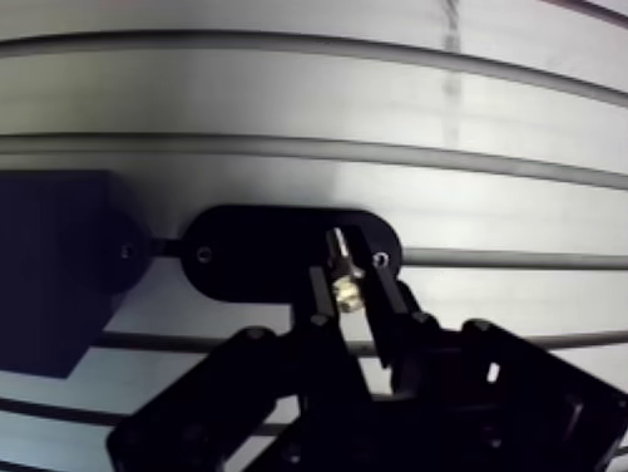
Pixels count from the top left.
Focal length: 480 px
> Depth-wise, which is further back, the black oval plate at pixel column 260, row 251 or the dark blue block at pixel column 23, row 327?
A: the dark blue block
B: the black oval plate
B
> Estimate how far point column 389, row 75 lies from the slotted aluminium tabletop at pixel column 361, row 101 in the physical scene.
19 millimeters
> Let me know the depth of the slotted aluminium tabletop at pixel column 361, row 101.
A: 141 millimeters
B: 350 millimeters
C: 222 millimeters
C
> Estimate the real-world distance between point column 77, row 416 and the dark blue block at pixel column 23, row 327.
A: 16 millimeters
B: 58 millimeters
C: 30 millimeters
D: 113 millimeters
D
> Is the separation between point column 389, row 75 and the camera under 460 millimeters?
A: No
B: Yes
B
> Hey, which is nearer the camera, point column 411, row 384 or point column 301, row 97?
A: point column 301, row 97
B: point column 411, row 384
B
